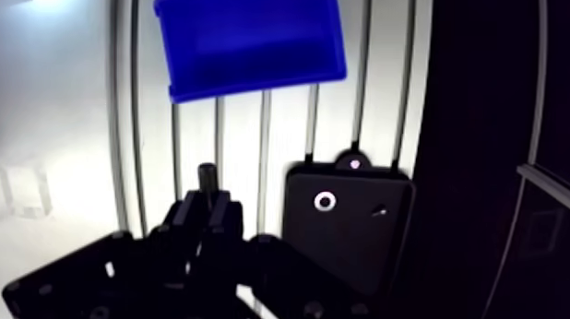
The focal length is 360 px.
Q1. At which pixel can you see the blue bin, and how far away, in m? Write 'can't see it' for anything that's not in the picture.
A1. <248, 38>, 0.347 m

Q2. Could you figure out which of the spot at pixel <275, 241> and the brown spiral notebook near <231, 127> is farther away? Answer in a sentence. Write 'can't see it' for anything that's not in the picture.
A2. can't see it

